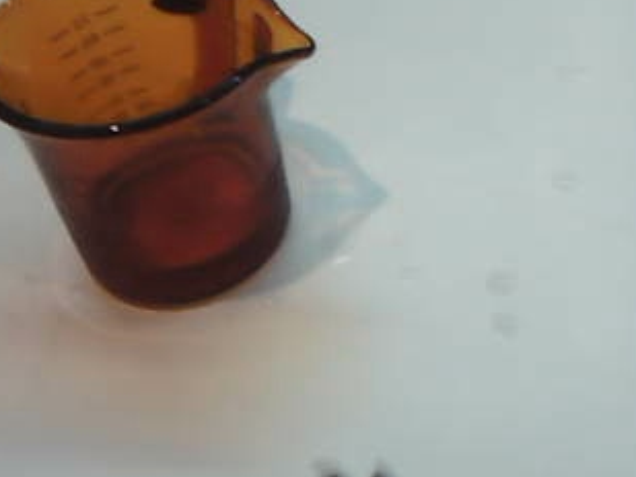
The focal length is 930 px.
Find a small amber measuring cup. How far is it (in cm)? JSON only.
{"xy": [132, 60], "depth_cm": 22.0}
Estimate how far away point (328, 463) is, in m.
0.187
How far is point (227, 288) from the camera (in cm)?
21.5
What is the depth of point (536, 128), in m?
0.253
